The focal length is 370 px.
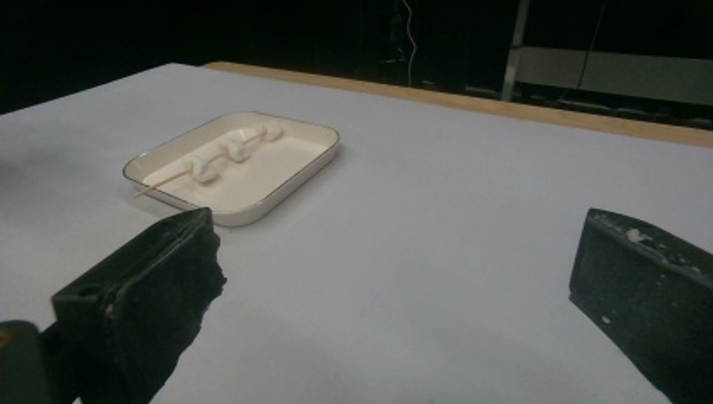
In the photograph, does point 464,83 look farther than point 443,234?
Yes

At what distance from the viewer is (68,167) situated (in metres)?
0.36

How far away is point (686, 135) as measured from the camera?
0.38m

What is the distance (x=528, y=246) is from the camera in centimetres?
23.8

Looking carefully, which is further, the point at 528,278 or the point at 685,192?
the point at 685,192

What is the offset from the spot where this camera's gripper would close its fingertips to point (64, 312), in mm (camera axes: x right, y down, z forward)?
(-54, 11, -56)

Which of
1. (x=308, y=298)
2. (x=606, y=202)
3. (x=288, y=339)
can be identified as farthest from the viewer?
(x=606, y=202)

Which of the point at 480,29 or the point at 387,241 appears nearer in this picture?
the point at 387,241

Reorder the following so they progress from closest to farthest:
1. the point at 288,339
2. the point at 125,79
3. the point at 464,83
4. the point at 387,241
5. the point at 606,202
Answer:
the point at 288,339, the point at 387,241, the point at 606,202, the point at 125,79, the point at 464,83

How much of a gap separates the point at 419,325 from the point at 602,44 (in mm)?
1743

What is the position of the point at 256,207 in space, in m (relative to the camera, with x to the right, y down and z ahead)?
(-0.071, 0.004, 0.260)

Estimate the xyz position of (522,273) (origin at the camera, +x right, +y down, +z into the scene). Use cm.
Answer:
(10.0, 4.3, 22.0)

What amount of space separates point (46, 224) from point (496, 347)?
1.088 ft

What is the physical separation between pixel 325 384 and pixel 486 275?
114 millimetres

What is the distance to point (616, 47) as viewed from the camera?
144.9 centimetres

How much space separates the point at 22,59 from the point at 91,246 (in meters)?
0.67

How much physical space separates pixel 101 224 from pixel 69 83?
26.22 inches

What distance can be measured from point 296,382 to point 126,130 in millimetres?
385

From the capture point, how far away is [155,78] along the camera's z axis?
585mm

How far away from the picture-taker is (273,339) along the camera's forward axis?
0.630 feet

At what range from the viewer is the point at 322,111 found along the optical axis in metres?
0.44

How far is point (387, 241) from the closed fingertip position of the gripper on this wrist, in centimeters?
13.8

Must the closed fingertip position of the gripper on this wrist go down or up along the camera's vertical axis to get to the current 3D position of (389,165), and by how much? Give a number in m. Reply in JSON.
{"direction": "up", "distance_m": 0.039}

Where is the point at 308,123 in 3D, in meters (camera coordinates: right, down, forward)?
(-0.047, -0.078, 0.367)

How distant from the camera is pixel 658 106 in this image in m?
1.52

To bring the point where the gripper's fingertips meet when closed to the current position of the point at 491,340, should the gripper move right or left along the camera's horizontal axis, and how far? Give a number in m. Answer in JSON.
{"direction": "right", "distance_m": 0.060}

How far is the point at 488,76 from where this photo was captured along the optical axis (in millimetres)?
1725
